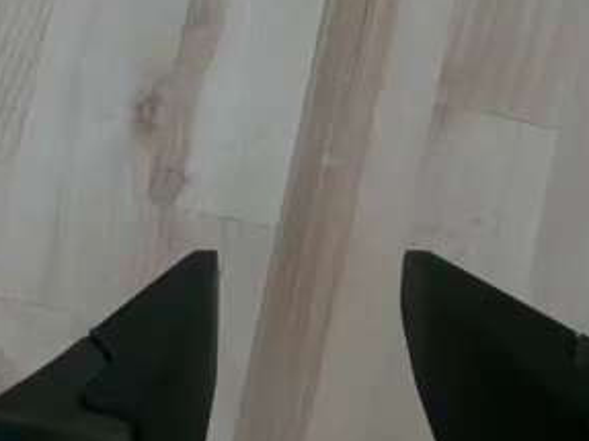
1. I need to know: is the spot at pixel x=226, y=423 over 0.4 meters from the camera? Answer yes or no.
no
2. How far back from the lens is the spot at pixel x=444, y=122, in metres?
Roughly 0.24 meters.
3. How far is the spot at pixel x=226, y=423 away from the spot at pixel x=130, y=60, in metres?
Looks like 0.13 meters.
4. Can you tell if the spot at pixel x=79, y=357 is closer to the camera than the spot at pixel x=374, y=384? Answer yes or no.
yes
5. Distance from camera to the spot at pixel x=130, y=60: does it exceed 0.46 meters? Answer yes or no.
no
